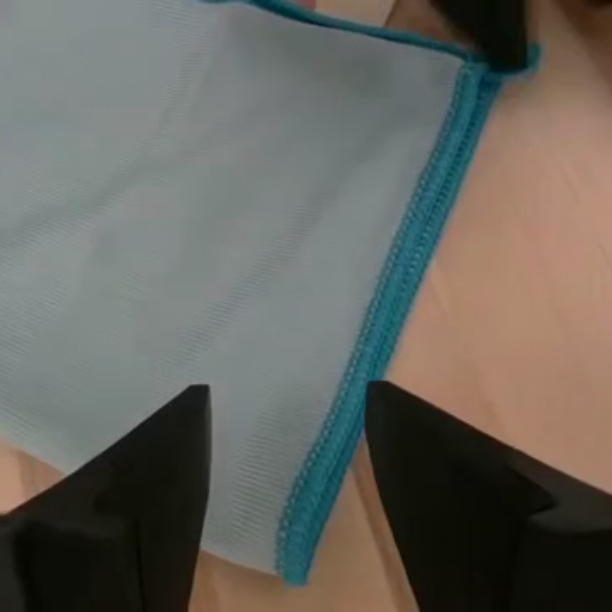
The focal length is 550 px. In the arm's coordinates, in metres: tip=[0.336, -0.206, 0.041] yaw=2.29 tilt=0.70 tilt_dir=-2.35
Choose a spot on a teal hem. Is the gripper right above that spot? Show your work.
Teal hem: at (318, 483)
Where the gripper would land: (282, 438)
Gap right in the image ≈ 0.009 m
Gap up in the image ≈ -0.012 m
Image right, in the arm's axes = (cos(yaw), sin(yaw)) = (cos(2.29), sin(2.29)) = (-0.659, 0.752)
Image up, in the arm's axes = (-sin(yaw), cos(yaw)) = (-0.752, -0.659)
Move = gap right · image right + gap up · image up = 0.009 · (-0.659, 0.752) + (-0.012) · (-0.752, -0.659) = (0.003, 0.015) m
Goal = tip + move = (0.336, -0.206) + (0.003, 0.015) = (0.339, -0.191) m
Length of the move = √(0.003² + 0.015²) = 0.015 m
Lined up (within 0.02 m)? 0.015 < 0.02, so yes
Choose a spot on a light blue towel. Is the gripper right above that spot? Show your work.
Light blue towel: at (87, 204)
Where the gripper would land: (282, 438)
Gap right in the image ≈ -0.061 m
Gap up in the image ≈ 0.075 m
Image right, in the arm's axes = (cos(yaw), sin(yaw)) = (cos(2.29), sin(2.29)) = (-0.659, 0.752)
Image up, in the arm's axes = (-sin(yaw), cos(yaw)) = (-0.752, -0.659)
Move = gap right · image right + gap up · image up = -0.061 · (-0.659, 0.752) + 0.075 · (-0.752, -0.659) = (-0.016, -0.095) m
Goal = tip + move = (0.336, -0.206) + (-0.016, -0.095) = (0.320, -0.301) m
Length of the move = √((-0.016)² + (-0.095)²) = 0.096 m
Lined up (within 0.02 m)? 0.096 ≥ 0.02, so no
